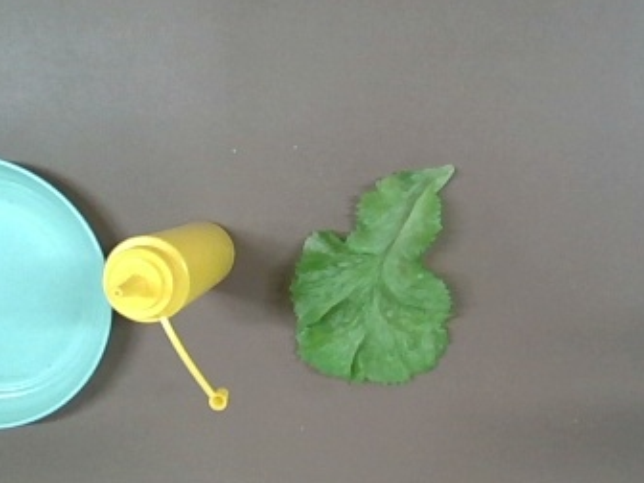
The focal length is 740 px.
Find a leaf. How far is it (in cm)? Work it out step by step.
Location: (374, 286)
Endpoints: (371, 184), (371, 382)
Apparent size = 382 - 184 = 198 px
Actual size ≈ 14.4 cm
Distance = focal length × actual size / apparent size = 740 × 14.4 / 198 = 53.8 cm
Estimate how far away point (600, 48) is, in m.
0.507
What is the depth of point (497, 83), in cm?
51.3
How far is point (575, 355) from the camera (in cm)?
54.5
